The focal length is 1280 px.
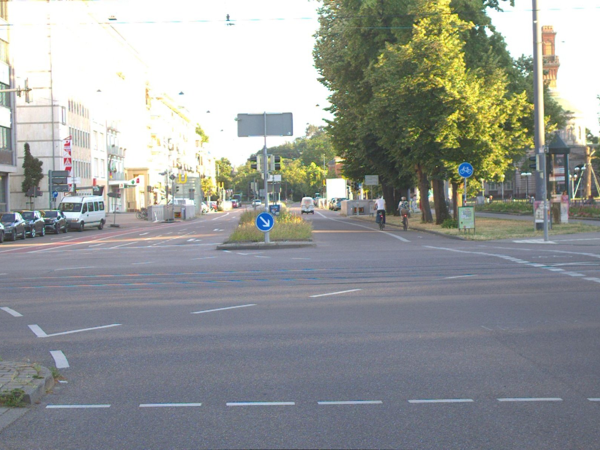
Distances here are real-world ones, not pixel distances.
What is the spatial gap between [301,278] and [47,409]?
14.5m

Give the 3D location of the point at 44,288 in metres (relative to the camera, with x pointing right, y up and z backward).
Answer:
(-4.62, -1.14, -23.18)

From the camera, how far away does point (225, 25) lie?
94.5 ft

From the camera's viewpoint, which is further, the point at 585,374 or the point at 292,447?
the point at 585,374

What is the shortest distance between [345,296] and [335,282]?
300cm

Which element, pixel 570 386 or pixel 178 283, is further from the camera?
pixel 178 283

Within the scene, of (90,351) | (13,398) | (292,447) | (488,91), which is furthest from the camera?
(488,91)

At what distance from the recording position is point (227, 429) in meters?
8.90

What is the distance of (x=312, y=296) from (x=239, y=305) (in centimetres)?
193

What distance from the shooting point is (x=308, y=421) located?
30.5ft

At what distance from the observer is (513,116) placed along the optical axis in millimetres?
59183

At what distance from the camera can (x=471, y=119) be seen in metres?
56.3

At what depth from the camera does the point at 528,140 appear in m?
59.8

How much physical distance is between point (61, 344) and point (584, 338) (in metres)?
5.88

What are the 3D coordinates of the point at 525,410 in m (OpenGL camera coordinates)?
(1.72, -1.40, -9.80)

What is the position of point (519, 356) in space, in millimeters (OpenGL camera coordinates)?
(2215, -1317, -12994)

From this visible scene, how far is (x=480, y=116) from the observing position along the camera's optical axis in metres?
57.2

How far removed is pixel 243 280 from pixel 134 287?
220 centimetres

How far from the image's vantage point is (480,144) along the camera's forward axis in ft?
194

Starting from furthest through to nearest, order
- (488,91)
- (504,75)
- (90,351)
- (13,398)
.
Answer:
(504,75) → (488,91) → (90,351) → (13,398)

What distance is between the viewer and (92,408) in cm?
992

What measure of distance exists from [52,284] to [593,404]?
1594cm

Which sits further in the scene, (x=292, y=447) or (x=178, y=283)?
(x=178, y=283)
